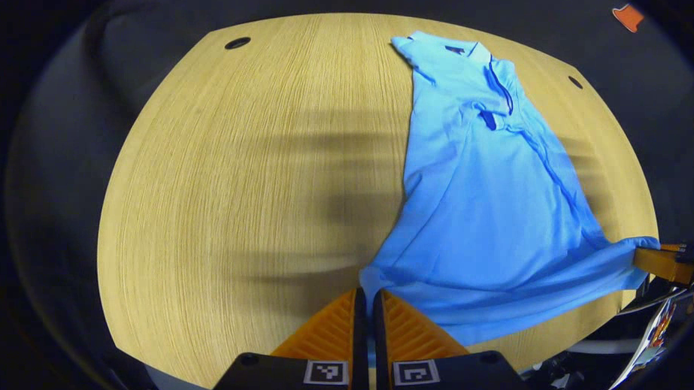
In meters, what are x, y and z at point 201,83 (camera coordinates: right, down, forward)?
(-0.260, -0.222, 0.321)

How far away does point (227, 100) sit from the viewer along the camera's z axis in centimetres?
29.9

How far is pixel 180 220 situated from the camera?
0.226 metres

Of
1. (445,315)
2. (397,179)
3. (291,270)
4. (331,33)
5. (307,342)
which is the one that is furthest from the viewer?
(331,33)

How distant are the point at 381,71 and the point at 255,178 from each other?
0.253 meters

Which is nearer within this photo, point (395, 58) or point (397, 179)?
point (397, 179)

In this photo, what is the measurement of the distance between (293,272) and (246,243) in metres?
0.057

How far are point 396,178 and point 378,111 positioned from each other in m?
0.107

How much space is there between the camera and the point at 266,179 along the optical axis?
0.245 metres

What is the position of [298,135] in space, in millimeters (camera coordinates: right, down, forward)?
(-57, -78, 268)

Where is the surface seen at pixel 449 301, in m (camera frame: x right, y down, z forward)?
(0.085, 0.104, 0.172)

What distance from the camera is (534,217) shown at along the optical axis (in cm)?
21.2

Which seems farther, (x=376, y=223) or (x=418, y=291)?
(x=376, y=223)

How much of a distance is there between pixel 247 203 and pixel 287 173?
5.4 cm

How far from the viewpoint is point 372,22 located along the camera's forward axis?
1.308ft

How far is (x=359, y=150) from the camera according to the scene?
0.257 metres

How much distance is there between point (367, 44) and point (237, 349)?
1.747 ft

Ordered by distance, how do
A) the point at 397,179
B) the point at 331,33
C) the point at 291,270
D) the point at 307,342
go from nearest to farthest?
the point at 307,342, the point at 291,270, the point at 397,179, the point at 331,33

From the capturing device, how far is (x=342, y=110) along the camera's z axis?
0.283m

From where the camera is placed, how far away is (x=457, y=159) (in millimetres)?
244

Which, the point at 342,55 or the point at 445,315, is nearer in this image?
the point at 445,315

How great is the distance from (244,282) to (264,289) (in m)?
0.022

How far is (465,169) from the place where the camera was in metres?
0.239
